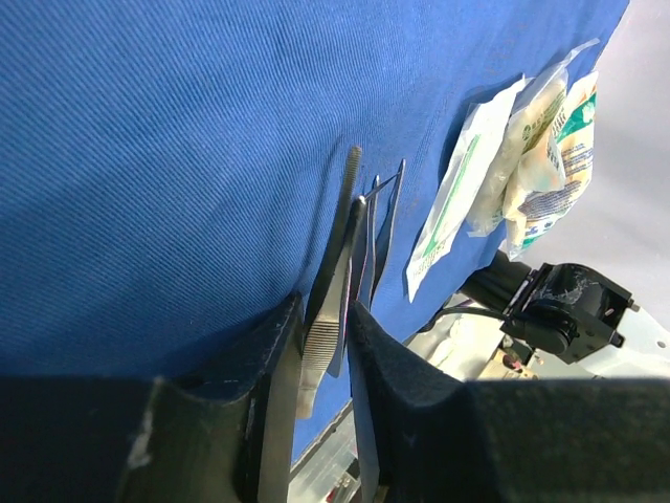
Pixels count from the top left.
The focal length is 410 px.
Q1. Estimate the depth separation of the point at x=351, y=57 relative to the point at x=128, y=160. Use inches.
A1. The gap is 1.1 in.

Q2. Estimate the depth separation of the point at x=546, y=41 relative to the point at x=259, y=348. Use inches.
A2. The gap is 4.4 in.

Q3. Estimate the depth separation of the point at x=666, y=263 relative to the point at x=69, y=301. Use inches.
A3. The gap is 20.9 in.

Q4. depth of the point at x=541, y=249
Use inches.
A4. It's roughly 28.1 in from the lens.

